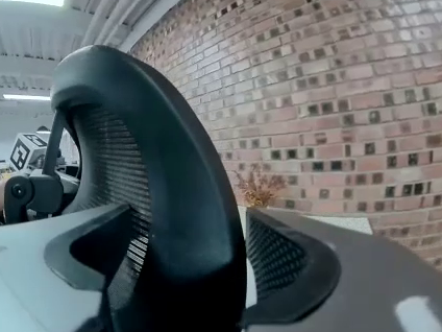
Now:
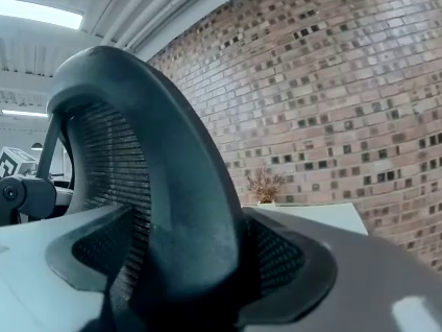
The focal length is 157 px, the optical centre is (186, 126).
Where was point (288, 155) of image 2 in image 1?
[292, 149]
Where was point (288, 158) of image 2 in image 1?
[292, 153]
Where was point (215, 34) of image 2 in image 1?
[211, 2]
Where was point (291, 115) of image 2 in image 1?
[299, 98]
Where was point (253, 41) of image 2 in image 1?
[255, 6]
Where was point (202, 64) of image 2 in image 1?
[196, 36]
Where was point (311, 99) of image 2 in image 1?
[326, 79]
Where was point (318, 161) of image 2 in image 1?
[331, 160]
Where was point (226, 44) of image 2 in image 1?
[223, 11]
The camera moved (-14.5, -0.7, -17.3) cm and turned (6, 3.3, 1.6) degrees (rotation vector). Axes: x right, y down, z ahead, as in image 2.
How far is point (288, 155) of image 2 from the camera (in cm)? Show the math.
Same point in image 1: (292, 149)
Lens distortion: too large to triangulate
Estimated depth: about 81.3 cm
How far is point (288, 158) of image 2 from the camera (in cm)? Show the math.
Same point in image 1: (292, 153)
Lens distortion: too large to triangulate
Estimated depth: about 81.0 cm
